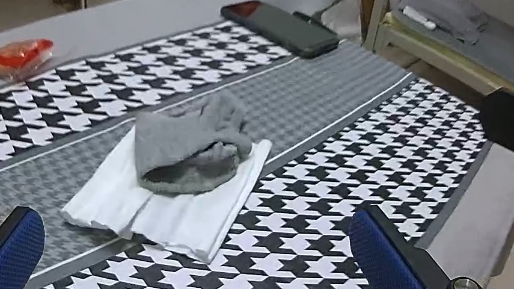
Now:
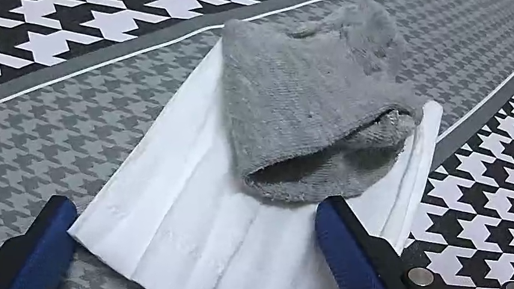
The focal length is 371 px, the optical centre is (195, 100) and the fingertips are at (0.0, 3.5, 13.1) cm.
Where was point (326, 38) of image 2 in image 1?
[191, 114]
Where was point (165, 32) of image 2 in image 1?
[106, 124]
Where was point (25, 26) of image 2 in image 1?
[24, 125]
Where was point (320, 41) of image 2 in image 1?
[187, 116]
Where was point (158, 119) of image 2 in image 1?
[102, 163]
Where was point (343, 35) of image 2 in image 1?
[202, 112]
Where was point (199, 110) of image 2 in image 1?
[123, 156]
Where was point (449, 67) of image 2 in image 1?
[290, 119]
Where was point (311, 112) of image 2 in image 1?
[172, 146]
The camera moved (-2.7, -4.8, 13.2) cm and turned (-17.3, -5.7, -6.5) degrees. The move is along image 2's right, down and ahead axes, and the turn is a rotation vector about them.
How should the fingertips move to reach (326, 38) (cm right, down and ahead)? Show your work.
Match in image 1: (191, 114)
Lens distortion: too large to triangulate
Depth ≈ 15.3 cm
Right of the camera ≈ 5.7 cm
Down from the camera ≈ -2.7 cm
From the fingertips = (right, down, depth) − fingertips = (5.7, -2.7, 15.3) − (0.0, 3.5, 13.1) = (5.7, -6.2, 2.2) cm
Would closing now pinch that exact spot? no
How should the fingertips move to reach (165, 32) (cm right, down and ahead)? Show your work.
Match in image 1: (106, 124)
Lens distortion: small
Without the rotation = (106, 124) rotated by (17.3, 5.7, 6.5) degrees = (147, 3)
Parallax in y = 3 − 32 = -29 px
Pixels from centre = 3 − 100 = -97 px
Depth = (focal length × move down − pixels from centre × move ahead) / parallax = (371 × (-4.8) − (-97) × 13.2) / (-29) = (-1780.8 − (-1280.4)) / (-29) = -500.4 / (-29) = 17.3 cm
Right of the camera = (x − centre x) × depth / focal length = (165 − 195) × 17.3 / 371 = -1.4 cm
Down from the camera = (y − centre y) × depth / focal length = (32 − 100) × 17.3 / 371 = -3.2 cm
From the fingertips = (right, down, depth) − fingertips = (-1.4, -3.2, 17.3) − (0.0, 3.5, 13.1) = (-1.4, -6.7, 4.2) cm
Would closing now pinch that exact spot? no
